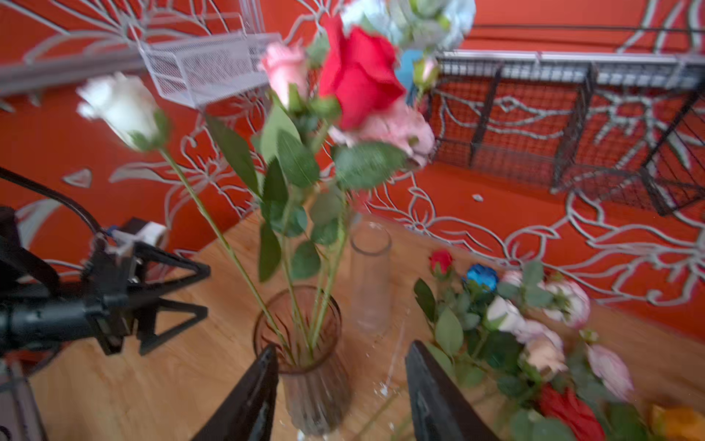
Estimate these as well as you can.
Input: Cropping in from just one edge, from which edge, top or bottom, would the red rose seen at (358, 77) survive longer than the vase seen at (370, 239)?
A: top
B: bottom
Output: B
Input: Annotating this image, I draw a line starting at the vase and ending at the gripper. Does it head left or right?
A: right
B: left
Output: B
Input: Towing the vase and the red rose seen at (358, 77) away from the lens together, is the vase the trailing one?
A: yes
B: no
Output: B
